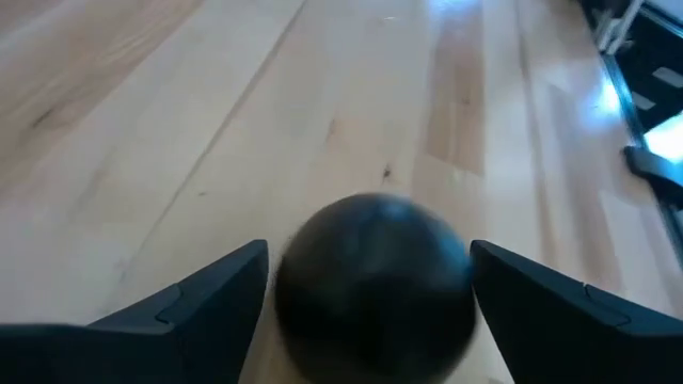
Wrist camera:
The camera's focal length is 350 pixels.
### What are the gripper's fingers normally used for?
Grasping and holding objects.

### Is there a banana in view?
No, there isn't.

### The surface at (393, 228) and the surface at (417, 179): which one is nearer to the camera?
surface at (393, 228)

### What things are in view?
A dark round object between two black gripper fingers, a wooden surface, and some dark equipment at the upper right.

